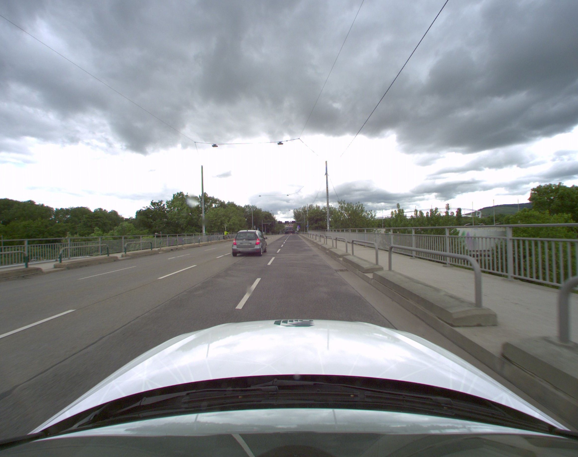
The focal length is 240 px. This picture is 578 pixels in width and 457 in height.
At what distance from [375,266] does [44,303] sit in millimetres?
8232

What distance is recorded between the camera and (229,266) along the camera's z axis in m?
10.2

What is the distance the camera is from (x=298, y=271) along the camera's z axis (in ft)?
28.1

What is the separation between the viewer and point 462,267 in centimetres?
743

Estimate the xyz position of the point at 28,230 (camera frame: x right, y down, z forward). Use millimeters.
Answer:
(-64470, 396, 60065)

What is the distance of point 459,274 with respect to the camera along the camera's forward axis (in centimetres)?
646

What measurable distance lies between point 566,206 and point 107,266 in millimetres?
61078

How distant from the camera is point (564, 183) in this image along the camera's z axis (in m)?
42.1

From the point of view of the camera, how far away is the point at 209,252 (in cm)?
1864

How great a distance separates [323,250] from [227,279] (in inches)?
405

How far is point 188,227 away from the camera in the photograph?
66.4 m

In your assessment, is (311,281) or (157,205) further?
(157,205)

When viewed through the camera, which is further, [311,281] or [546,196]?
[546,196]

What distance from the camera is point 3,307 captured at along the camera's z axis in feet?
16.6

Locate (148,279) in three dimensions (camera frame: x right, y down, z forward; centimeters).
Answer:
(-434, 155, 747)

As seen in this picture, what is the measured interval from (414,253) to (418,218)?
28.9m

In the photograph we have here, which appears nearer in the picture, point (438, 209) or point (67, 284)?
point (67, 284)

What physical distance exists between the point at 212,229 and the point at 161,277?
6268 cm

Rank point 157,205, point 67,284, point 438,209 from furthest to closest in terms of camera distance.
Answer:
point 157,205 → point 438,209 → point 67,284

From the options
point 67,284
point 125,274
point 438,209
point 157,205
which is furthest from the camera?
point 157,205

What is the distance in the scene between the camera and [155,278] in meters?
7.58

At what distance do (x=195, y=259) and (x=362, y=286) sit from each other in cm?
973

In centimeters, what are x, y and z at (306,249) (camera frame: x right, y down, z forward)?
(140, 163, 1872)
